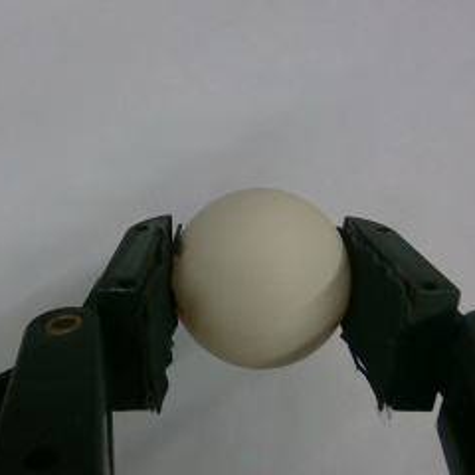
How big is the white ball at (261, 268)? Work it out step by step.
True size ≈ 3.4 cm
Edges: (261, 189), (261, 367)
Apparent size = 367 - 189 = 178 px
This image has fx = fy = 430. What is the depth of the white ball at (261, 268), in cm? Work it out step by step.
Distance from the camera = focal length · true size / apparent size = 430 · 3.4 / 178 = 8.2 cm
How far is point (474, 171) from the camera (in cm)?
20.8
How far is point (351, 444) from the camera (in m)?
0.161
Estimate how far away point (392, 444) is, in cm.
16.2
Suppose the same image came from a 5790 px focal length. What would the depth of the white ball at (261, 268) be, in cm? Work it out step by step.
Distance from the camera = focal length · true size / apparent size = 5790 · 3.4 / 178 = 110.6 cm
